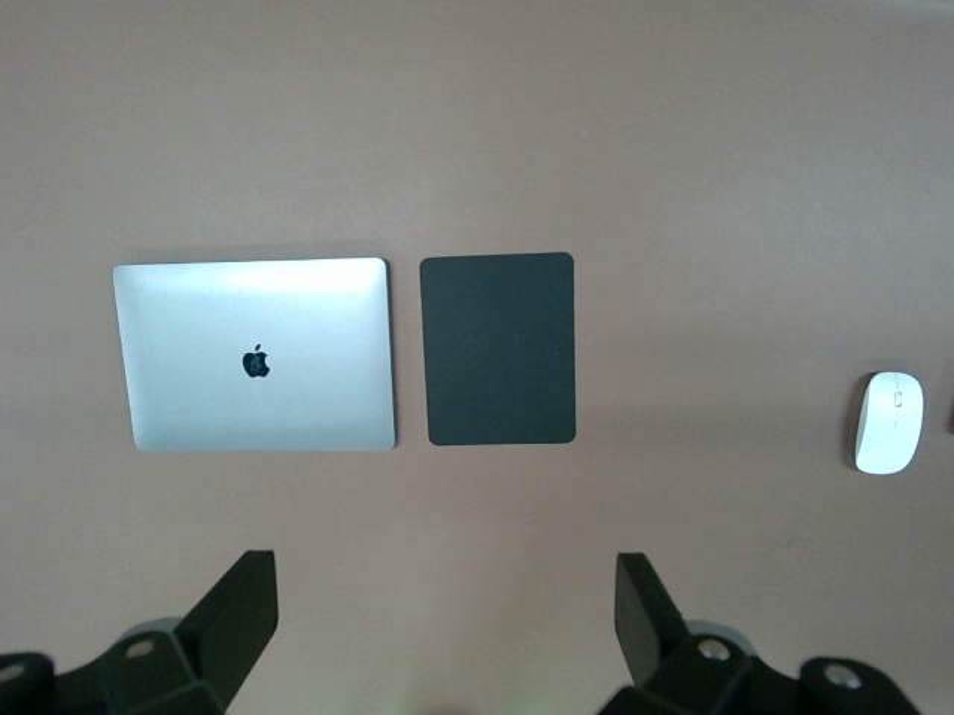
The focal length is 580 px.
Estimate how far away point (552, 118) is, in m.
0.589
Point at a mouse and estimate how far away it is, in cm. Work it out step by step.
Pixel: (892, 408)
Opposite edges: (883, 473), (897, 373)
Size in pixels = √((897 - 883)² + (473 - 373)²) = 101 px
Physical size ≈ 11.0 cm
Depth = focal length · physical size / size in pixels = 580 · 11.0 / 101 = 63.2 cm
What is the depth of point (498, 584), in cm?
67.6
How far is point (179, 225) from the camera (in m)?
0.623
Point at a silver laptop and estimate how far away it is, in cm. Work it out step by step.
Pixel: (257, 353)
Opposite edges: (123, 361), (389, 353)
Size in pixels = √((389 - 123)² + (361 - 353)²) = 266 px
Physical size ≈ 30.3 cm
Depth = focal length · physical size / size in pixels = 580 · 30.3 / 266 = 66.1 cm
